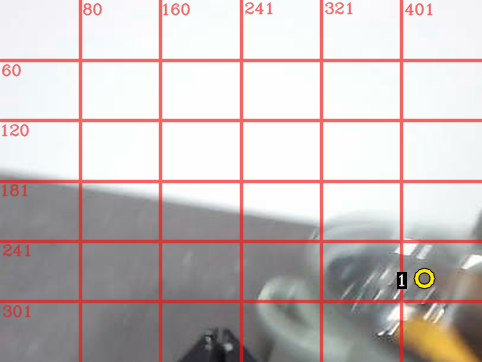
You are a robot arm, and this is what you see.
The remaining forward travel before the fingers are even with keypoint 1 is 291 millimeters.
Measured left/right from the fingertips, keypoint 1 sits 170 millimeters to the right.
